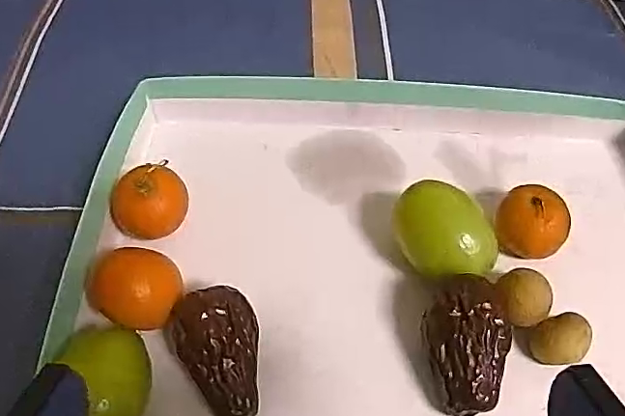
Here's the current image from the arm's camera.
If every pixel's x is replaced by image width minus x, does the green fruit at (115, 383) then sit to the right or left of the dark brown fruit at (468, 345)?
right
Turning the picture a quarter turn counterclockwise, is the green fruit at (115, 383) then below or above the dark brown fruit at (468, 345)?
below
